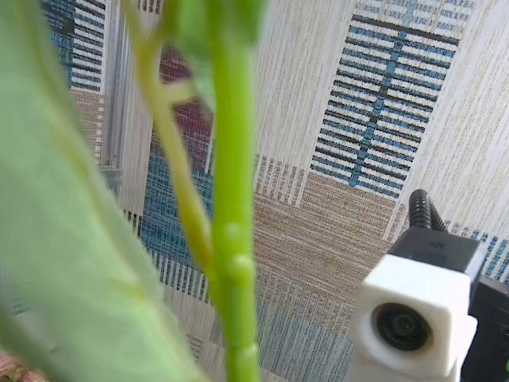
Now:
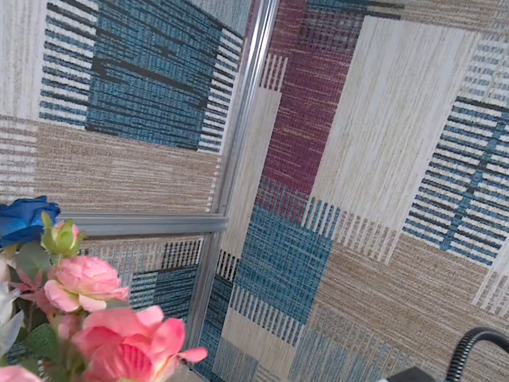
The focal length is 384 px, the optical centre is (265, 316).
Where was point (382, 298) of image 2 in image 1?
[296, 243]
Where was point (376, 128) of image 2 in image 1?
[273, 55]
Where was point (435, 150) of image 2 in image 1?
[336, 77]
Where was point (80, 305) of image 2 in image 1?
out of view
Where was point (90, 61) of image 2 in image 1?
out of view
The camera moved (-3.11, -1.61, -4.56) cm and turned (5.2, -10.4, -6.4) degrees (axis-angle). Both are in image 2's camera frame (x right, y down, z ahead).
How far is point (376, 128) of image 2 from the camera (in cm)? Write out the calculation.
Same point in image 1: (273, 55)
Lens distortion: small, but non-square pixels can throw off triangulation
Estimated depth: about 69.5 cm
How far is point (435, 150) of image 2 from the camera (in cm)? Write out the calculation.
Same point in image 1: (336, 77)
Lens distortion: small, but non-square pixels can throw off triangulation
Estimated depth: about 64.8 cm
